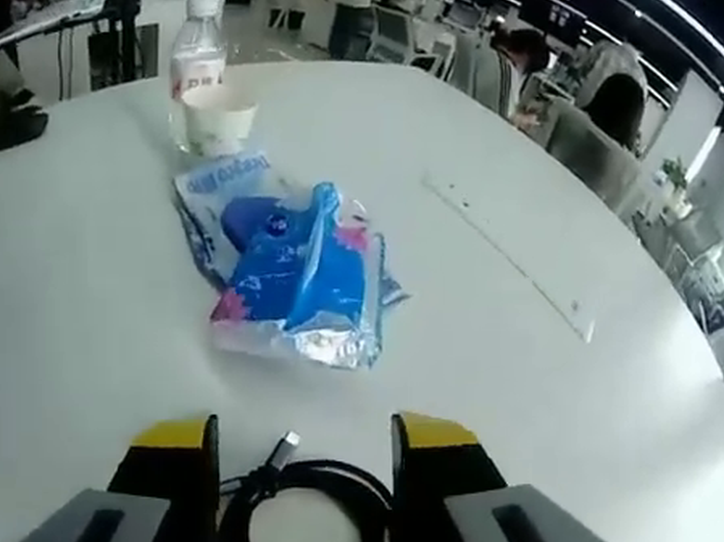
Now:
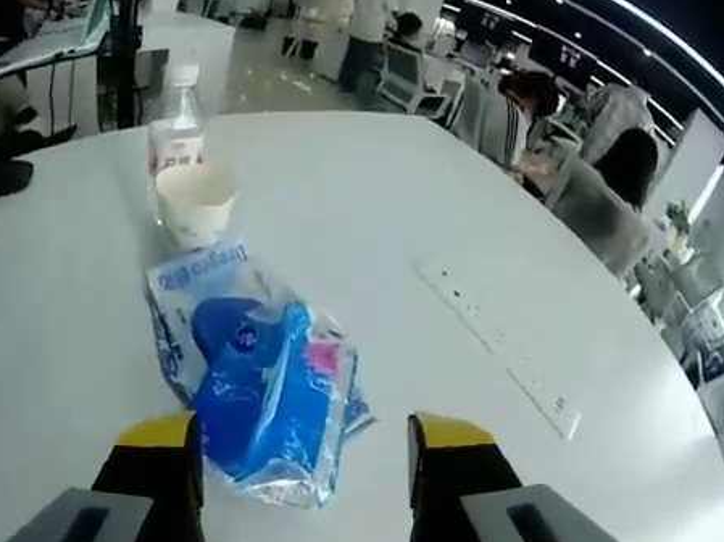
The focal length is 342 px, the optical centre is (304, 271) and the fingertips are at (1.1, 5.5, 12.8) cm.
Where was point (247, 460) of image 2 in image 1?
[294, 310]
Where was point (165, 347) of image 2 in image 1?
[197, 240]
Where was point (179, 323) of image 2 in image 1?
[210, 219]
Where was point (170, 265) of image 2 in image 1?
[197, 172]
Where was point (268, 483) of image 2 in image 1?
[318, 330]
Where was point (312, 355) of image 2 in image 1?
[342, 235]
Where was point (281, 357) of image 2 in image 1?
[316, 230]
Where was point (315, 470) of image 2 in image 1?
[361, 324]
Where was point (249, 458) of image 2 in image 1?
[296, 308]
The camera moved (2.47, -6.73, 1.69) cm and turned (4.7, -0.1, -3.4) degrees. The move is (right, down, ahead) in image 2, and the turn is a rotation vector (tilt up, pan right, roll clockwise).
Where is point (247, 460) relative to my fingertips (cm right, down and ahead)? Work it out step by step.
Same point in image 1: (294, 310)
Lens distortion: too large to triangulate
Depth by eye ≈ 16.2 cm
Right of the camera ≈ -3.1 cm
Down from the camera ≈ 10.2 cm
Offset = (right, down, depth) - fingertips = (-3.1, 10.2, 16.2) - (1.1, 5.5, 12.8) = (-4.2, 4.7, 3.4) cm
Between the fingers? no
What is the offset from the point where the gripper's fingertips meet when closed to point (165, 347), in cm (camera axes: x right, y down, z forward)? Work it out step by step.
Same point in image 1: (197, 240)
Lens distortion: too large to triangulate
Depth by eye ≈ 24.7 cm
Right of the camera ≈ -10.9 cm
Down from the camera ≈ 6.0 cm
Offset = (right, down, depth) - fingertips = (-10.9, 6.0, 24.7) - (1.1, 5.5, 12.8) = (-12.0, 0.5, 11.9) cm
Between the fingers? no
